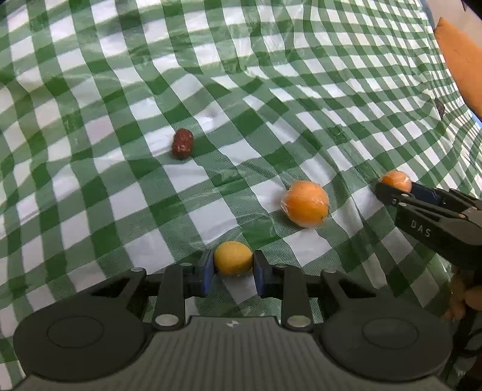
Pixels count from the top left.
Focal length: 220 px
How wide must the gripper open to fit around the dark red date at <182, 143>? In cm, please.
2.1 cm
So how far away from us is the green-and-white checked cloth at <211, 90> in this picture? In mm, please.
248 mm
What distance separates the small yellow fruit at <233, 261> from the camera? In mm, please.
137 mm
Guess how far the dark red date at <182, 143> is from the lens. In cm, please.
21.0 cm
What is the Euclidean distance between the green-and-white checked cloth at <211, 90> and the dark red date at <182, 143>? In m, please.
0.089 m
